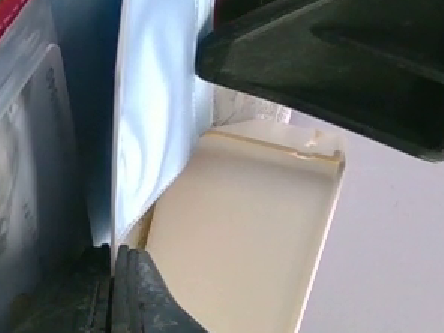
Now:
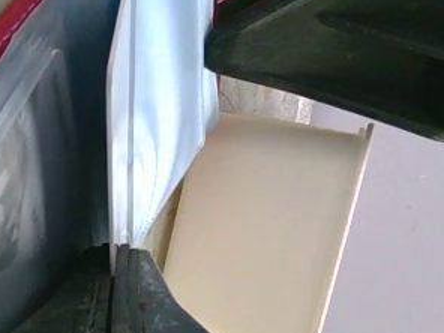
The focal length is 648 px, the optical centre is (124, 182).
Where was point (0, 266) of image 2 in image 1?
moved
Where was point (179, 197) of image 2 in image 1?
[149, 227]
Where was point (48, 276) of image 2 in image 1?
moved
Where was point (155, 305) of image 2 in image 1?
on the gripper
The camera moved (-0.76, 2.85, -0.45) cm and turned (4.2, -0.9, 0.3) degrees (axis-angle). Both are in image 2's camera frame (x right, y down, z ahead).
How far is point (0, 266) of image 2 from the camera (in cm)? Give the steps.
Same point in image 1: it moved, so can't triangulate
Estimated depth ≈ 11.1 cm
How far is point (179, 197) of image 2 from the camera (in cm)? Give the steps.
Same point in image 1: (149, 227)
Lens distortion: small
With the camera's turn undone = (149, 227) rotated by (-4.2, 0.9, -0.3) degrees = (160, 275)
Parallax in y = 275 - 197 = 78 px
Pixels from centre = 275 - 182 = 93 px
Depth = (focal length · move down - pixels from centre · move ahead) / parallax = (648 · 2.85 - 93 · (-0.45)) / 78 = (1846.8 - (-41.85)) / 78 = 1888.65 / 78 = 24.2 cm
